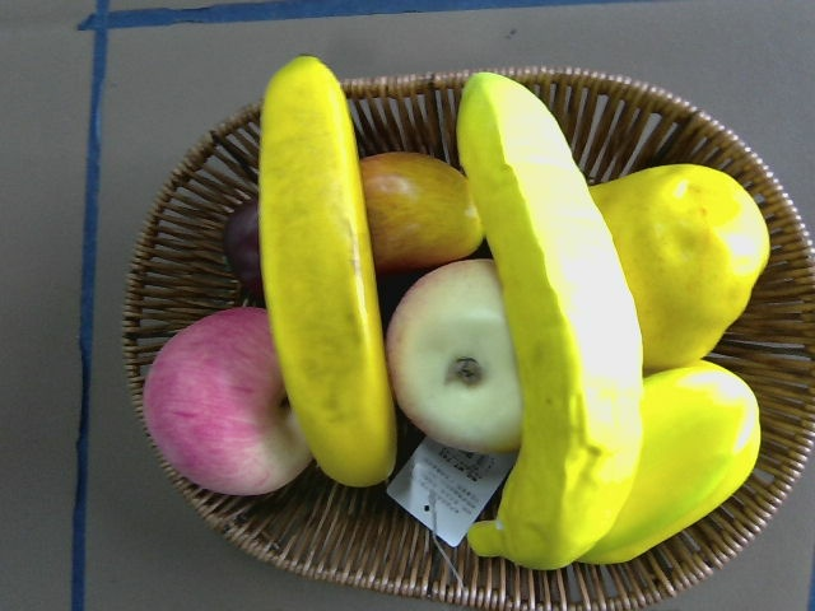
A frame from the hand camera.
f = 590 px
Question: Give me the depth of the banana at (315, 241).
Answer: 21.3 cm.

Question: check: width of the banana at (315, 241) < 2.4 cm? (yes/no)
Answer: No.

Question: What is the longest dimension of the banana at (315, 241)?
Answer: 17.1 cm.

